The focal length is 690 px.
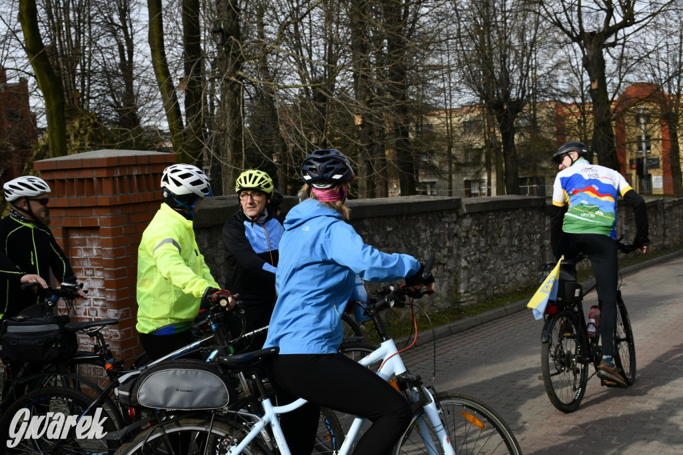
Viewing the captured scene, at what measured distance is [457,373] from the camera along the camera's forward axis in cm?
708

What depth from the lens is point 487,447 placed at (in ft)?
10.8

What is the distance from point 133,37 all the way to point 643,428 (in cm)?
2111

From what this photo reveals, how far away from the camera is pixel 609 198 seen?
5.96 meters

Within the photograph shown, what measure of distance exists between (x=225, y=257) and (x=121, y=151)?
1.29m

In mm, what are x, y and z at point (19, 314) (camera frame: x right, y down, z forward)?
(-2069, 559, 4430)

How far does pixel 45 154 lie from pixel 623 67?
2442cm

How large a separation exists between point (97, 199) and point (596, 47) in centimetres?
2572

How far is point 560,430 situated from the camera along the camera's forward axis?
202 inches

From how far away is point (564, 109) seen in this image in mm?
31641

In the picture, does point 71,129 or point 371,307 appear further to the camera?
point 71,129

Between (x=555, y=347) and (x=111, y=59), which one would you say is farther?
(x=111, y=59)

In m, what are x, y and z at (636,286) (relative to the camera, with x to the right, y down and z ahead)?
(5.81, 1.16, 13.58)

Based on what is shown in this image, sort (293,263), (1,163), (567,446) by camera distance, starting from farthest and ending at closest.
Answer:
(1,163), (567,446), (293,263)

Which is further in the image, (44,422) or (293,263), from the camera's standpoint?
(44,422)

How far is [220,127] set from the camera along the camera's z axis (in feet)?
41.0

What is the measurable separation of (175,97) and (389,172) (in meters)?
10.4

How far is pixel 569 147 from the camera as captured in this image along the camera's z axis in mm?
6168

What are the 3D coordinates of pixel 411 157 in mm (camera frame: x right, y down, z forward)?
(2203, -2182, 21609)

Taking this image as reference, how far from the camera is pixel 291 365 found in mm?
2984

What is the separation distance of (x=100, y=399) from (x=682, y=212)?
23819 mm

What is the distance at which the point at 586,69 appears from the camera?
2762 centimetres

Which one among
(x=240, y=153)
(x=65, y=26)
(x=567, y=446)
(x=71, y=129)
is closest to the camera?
(x=567, y=446)
